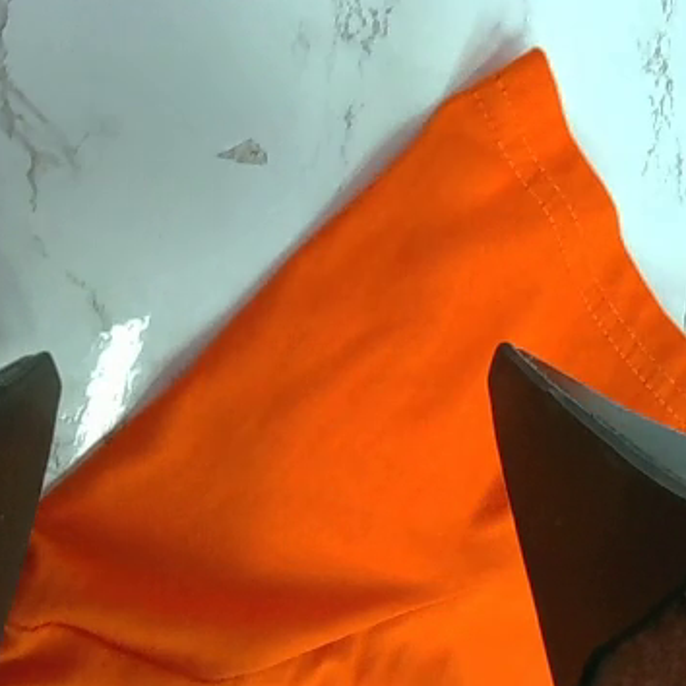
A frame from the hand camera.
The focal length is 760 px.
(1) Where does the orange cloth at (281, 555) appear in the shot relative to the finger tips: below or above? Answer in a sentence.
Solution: In the shot, the orange cloth at (281, 555) is below the finger tips.
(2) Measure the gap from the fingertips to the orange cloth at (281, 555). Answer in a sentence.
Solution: The distance from the fingertips to the orange cloth at (281, 555) is 7.7 cm.
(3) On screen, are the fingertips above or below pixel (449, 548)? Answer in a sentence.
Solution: In the photo, the fingertips are above pixel (449, 548).
